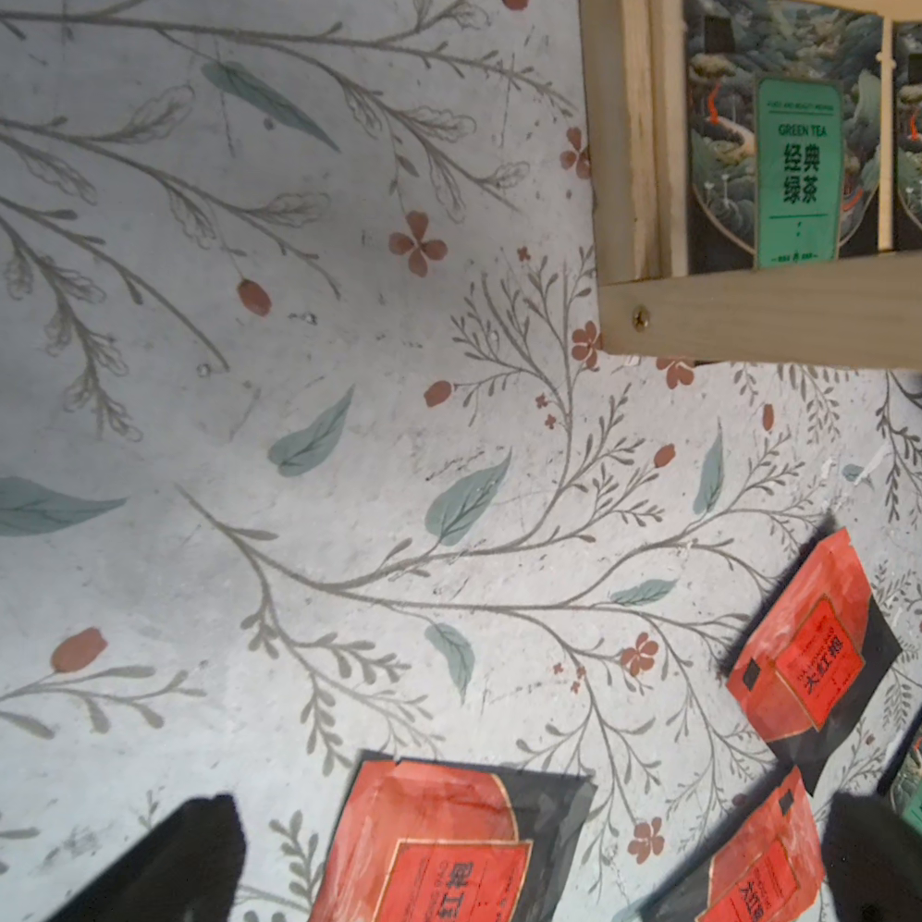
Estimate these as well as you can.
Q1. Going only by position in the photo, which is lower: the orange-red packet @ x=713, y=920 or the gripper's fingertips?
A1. the orange-red packet @ x=713, y=920

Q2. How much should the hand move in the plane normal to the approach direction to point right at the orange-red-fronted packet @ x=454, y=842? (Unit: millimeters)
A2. left: 21 millimeters; down: 94 millimeters

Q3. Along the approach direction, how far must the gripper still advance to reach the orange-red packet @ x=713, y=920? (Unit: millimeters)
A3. around 88 millimeters

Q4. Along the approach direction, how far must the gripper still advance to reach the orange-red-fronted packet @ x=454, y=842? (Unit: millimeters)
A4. around 61 millimeters

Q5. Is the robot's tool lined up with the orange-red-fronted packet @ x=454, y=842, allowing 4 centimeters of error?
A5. no

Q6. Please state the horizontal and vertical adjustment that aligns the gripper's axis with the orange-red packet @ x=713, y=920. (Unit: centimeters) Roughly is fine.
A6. right: 8 centimeters; down: 18 centimeters

